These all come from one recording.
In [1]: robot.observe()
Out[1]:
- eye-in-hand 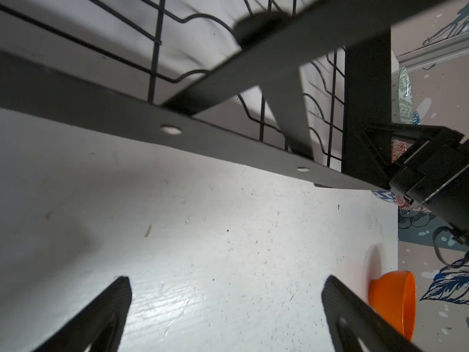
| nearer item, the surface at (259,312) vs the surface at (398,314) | surface at (259,312) |
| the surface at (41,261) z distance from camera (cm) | 9.4 |
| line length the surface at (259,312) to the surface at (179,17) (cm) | 24.7 |
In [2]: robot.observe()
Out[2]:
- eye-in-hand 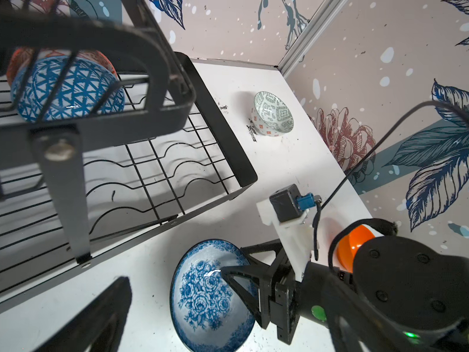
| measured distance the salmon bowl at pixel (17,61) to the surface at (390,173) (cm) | 80.8 |
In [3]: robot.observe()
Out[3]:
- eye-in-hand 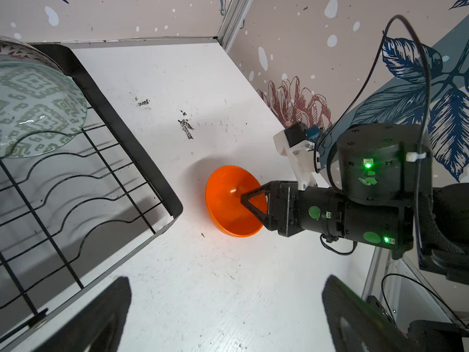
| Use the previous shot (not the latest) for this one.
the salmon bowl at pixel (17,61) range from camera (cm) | 19.9 |
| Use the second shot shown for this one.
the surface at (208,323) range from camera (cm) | 26.4 |
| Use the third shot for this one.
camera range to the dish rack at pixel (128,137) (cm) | 26.9 |
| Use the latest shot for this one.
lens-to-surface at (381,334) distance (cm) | 6.4 |
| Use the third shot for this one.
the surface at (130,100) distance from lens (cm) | 36.3 |
